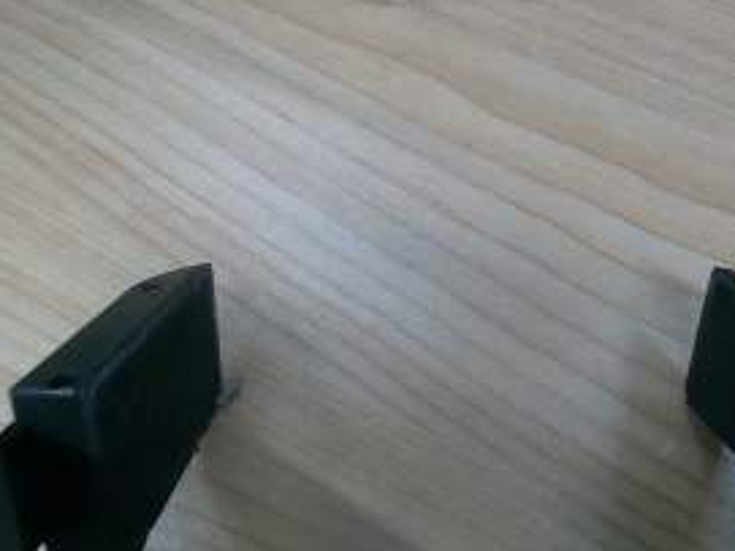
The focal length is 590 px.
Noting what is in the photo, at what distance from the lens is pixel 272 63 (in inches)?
5.42

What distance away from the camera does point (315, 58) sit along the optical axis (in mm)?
138

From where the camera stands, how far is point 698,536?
8.9cm

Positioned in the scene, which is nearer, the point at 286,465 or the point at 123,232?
the point at 286,465

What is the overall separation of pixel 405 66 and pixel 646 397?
3.45 inches

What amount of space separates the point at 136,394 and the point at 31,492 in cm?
1.4

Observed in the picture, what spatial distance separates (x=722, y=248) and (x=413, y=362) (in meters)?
0.064

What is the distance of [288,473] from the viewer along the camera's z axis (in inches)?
3.80

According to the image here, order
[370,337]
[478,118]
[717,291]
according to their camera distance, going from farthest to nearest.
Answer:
[478,118], [370,337], [717,291]

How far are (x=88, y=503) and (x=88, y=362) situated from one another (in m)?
0.015

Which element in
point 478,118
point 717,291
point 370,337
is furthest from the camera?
point 478,118

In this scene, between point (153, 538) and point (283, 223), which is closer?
point (153, 538)

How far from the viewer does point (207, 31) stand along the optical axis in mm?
144

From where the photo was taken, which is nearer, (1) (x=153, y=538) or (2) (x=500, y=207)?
(1) (x=153, y=538)

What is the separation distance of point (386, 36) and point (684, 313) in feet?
0.297

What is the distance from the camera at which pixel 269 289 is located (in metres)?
0.112

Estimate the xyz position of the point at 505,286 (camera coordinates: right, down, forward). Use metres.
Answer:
(0.026, 0.002, 0.109)

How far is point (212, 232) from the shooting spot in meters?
0.118

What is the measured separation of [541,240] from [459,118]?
0.112 ft

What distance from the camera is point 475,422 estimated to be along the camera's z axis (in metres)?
0.098

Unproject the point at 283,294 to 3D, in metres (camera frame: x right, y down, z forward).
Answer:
(-0.015, 0.004, 0.111)

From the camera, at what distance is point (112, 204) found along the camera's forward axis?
12.2cm

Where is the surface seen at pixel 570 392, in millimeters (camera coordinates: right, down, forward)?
(35, 20, 100)
